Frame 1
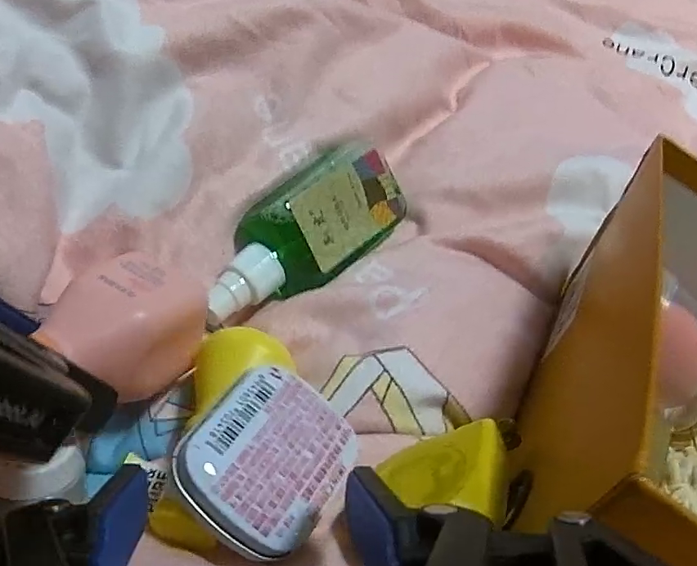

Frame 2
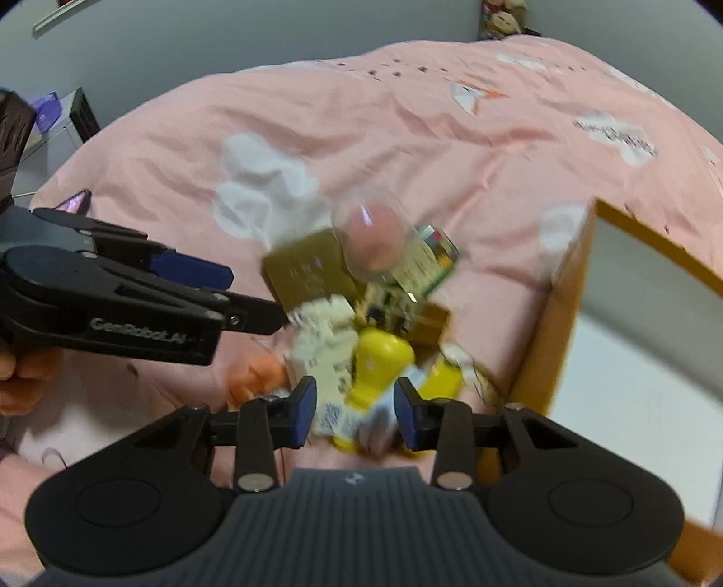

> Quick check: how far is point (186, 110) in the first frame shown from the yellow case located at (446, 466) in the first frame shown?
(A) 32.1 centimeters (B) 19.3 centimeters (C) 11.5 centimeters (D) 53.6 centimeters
(B) 19.3 centimeters
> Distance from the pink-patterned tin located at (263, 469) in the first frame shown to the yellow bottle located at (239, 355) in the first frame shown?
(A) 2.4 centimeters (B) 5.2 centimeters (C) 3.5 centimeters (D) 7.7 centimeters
(B) 5.2 centimeters
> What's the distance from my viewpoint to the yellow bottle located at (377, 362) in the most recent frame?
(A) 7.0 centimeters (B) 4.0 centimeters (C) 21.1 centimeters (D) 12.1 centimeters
(C) 21.1 centimeters
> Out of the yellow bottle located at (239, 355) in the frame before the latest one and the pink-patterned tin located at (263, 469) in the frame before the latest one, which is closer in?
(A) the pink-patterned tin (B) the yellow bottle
(A) the pink-patterned tin
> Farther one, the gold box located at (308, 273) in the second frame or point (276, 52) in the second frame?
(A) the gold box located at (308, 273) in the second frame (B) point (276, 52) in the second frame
(B) point (276, 52) in the second frame
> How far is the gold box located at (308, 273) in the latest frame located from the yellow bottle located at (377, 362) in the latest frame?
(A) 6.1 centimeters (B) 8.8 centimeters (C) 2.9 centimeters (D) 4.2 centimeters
(B) 8.8 centimeters
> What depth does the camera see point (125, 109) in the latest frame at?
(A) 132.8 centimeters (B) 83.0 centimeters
(B) 83.0 centimeters
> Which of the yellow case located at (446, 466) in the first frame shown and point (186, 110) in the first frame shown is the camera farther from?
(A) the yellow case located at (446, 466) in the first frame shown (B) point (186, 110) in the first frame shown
(B) point (186, 110) in the first frame shown
